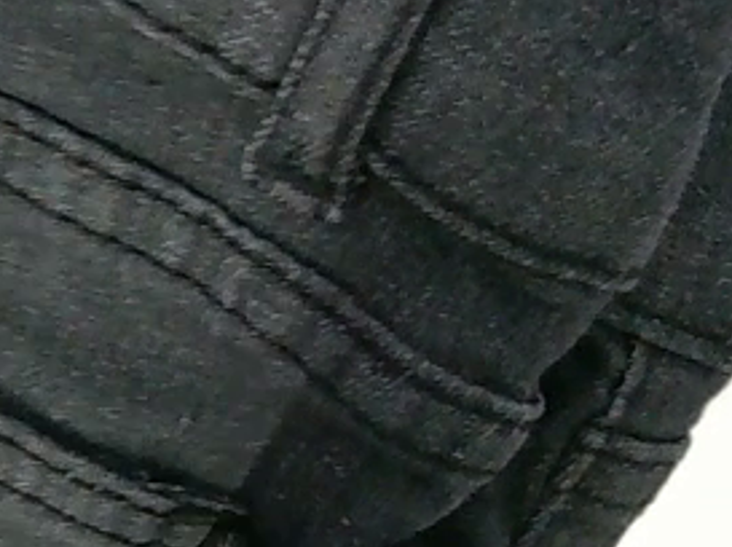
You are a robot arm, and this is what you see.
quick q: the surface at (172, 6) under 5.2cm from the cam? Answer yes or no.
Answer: no
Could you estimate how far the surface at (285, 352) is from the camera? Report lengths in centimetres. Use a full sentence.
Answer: In camera coordinates, the surface at (285, 352) has a depth of 12.3cm.
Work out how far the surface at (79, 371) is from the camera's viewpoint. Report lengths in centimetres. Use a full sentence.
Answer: The surface at (79, 371) has a depth from the camera of 12.7cm.
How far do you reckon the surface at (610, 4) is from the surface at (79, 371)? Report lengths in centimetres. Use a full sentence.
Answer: The estimated distance from the surface at (79, 371) to the surface at (610, 4) is 7.2cm.
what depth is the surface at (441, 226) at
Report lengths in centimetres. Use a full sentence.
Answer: The range from the camera to the surface at (441, 226) is 11.5cm.
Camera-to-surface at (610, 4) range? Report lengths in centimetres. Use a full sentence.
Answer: Measured from the camera, the surface at (610, 4) is 10.7cm away.
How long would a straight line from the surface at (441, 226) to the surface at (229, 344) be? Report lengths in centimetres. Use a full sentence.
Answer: A straight line from the surface at (441, 226) to the surface at (229, 344) would be 2.9cm long.
